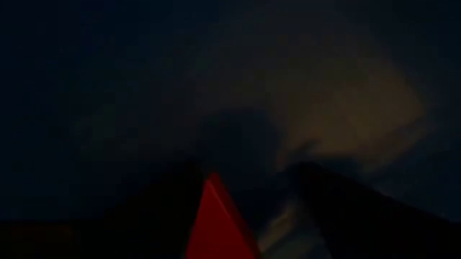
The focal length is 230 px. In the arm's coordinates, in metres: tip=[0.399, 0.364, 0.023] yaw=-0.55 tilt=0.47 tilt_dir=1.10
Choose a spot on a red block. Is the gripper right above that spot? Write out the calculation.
Red block: pixel (221, 240)
Going straight down, the gripper lands at: (253, 172)
Gap right in the picture ≈ -0.015 m
Gap up in the picture ≈ -0.031 m
Picture right, in the arm's axes = (cos(yaw), sin(yaw)) = (cos(-0.55), sin(-0.55)) = (0.853, -0.523)
Picture up, in the arm's axes = (-sin(yaw), cos(yaw)) = (0.523, 0.853)
Move = gap right × picture right + gap up × picture up = -0.015 × (0.853, -0.523) + (-0.031) × (0.523, 0.853) = (-0.029, -0.019) m
Goal = tip + move = (0.399, 0.364) + (-0.029, -0.019) = (0.370, 0.345) m
Distance to move = √((-0.029)² + (-0.019)²) = 0.035 m
Lined up (within 0.02 m)? 0.035 ≥ 0.02, so no
